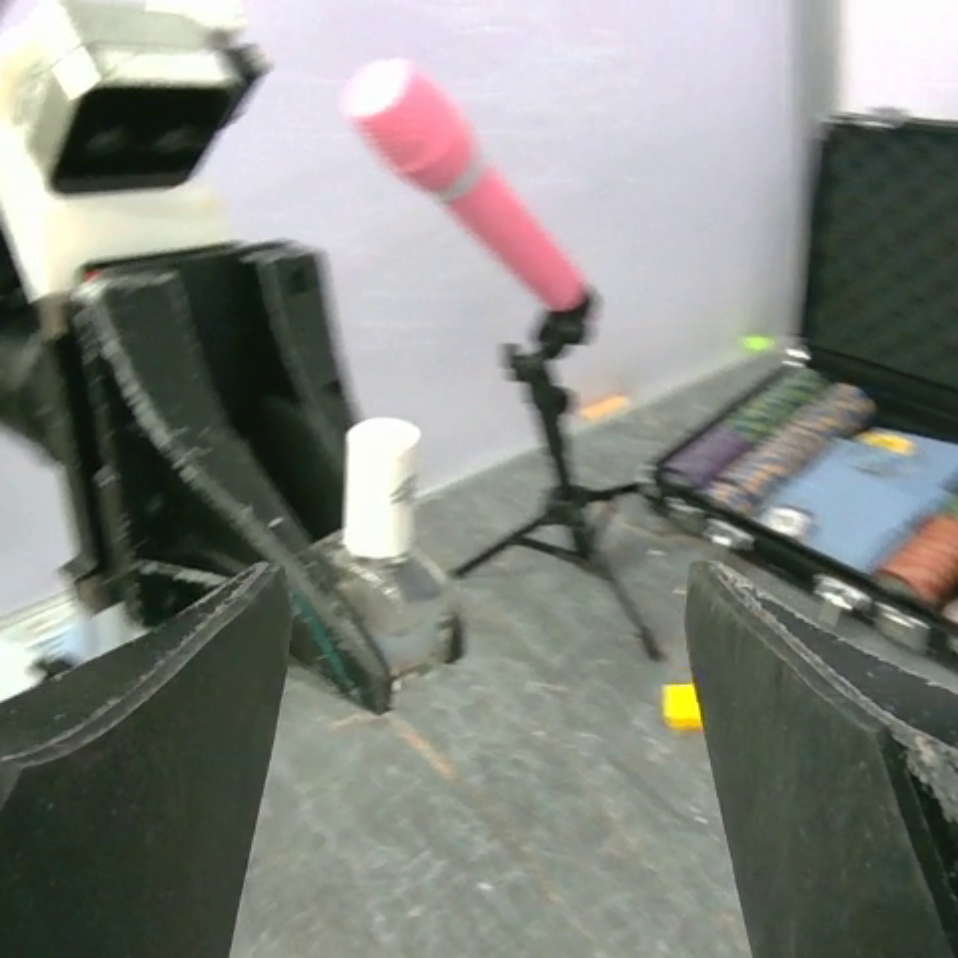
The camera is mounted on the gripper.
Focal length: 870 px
Quick one, camera's view: which side of the yellow block near (673,703) is farther from the gripper, right or left? Right
At a constant speed, which of the white cap near (380,474) or the yellow block near (673,703) would the camera reach later if heading straight for it? The yellow block
Which side of the yellow block near (673,703), right or left, should a spoon go if it must sit between the yellow block near (673,703) and the white cap near (380,474) in the picture? Left
